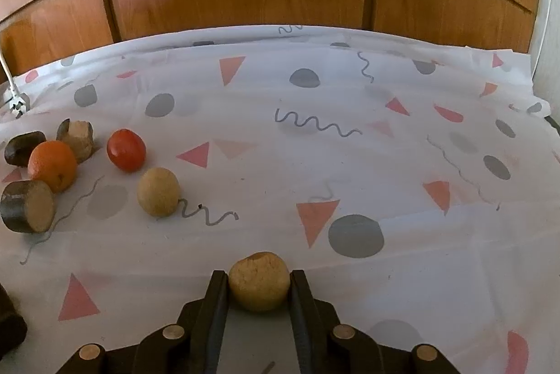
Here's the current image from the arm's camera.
Side to side, the width of the small tan fruit at column 258, row 281 is about 1.0 inches.
The camera is separated from the small tan fruit at column 258, row 281 by 4.2 inches.
